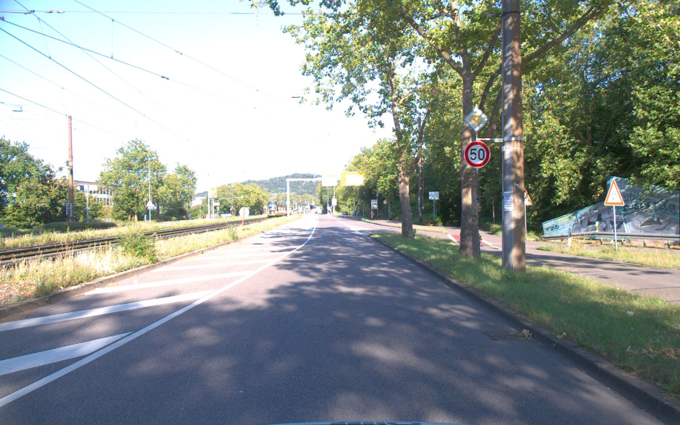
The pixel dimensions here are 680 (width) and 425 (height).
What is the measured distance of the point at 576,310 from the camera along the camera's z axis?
783 centimetres

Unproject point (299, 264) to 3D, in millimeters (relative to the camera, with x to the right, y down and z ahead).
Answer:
(-1374, 1552, 16931)

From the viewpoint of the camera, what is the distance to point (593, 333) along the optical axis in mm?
6469

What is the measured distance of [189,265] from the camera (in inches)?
631

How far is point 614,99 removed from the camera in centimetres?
3798

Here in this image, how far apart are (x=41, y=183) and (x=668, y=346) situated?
3279 inches

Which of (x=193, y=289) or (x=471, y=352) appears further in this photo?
(x=193, y=289)

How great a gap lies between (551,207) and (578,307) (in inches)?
1432

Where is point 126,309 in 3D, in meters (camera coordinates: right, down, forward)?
(-3.41, 1.48, 8.88)

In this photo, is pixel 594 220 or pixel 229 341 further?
pixel 594 220

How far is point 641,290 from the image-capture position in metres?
11.9

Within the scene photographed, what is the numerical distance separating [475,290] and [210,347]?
544 centimetres

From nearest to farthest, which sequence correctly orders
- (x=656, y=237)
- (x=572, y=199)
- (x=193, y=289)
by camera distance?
1. (x=193, y=289)
2. (x=656, y=237)
3. (x=572, y=199)

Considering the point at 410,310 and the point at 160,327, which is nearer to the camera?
the point at 160,327

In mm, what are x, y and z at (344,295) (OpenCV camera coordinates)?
(-27, 1519, 10487)

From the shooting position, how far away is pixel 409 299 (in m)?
10.3

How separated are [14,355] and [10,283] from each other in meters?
4.59

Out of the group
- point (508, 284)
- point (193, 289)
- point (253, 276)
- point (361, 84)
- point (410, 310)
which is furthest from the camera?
point (361, 84)

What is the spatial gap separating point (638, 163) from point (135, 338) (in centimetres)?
3479

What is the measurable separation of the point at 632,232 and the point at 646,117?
19.2ft

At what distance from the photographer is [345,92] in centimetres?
2490

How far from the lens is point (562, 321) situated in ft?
23.0

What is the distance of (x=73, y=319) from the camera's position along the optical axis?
26.5 ft
